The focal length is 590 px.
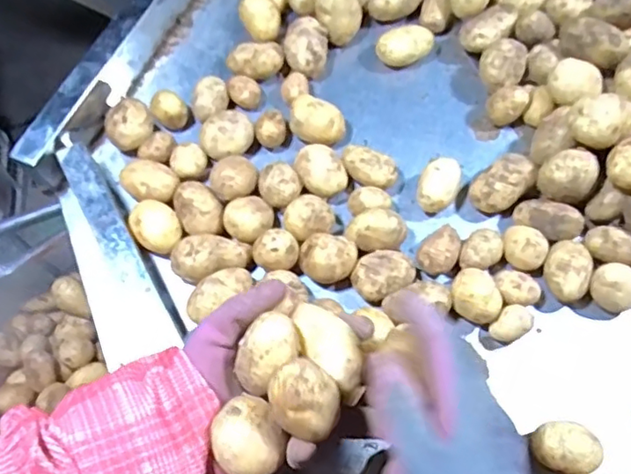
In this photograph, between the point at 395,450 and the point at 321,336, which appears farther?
the point at 321,336

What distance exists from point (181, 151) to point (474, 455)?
0.367 m

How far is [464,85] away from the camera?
0.583m

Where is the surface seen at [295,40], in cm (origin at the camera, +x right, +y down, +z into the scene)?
(-2.0, -19.1, 57.7)

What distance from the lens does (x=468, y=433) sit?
0.291 meters

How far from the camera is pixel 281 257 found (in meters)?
0.483

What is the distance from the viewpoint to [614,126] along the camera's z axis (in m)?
0.470

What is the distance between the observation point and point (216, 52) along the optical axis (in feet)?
1.984

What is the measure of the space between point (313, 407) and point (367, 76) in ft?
1.238

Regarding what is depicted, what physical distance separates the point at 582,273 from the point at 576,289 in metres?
0.013

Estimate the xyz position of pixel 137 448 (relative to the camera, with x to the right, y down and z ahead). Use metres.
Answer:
(-0.100, 0.119, 0.337)

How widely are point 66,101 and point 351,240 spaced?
0.278 metres

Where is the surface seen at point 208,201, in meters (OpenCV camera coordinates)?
(-0.090, -0.030, 0.504)

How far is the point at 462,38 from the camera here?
57.1 centimetres

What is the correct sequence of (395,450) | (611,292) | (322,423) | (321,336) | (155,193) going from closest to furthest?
(395,450) < (322,423) < (321,336) < (611,292) < (155,193)

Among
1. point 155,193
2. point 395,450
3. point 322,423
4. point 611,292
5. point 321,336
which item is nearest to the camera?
point 395,450

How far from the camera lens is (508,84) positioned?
54.6 centimetres

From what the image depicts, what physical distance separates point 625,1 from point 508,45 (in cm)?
11.0

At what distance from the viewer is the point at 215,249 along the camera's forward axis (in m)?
0.488

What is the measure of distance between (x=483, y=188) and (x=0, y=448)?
0.397 metres

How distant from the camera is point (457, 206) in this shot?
535mm

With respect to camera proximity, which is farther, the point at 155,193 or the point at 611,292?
the point at 155,193
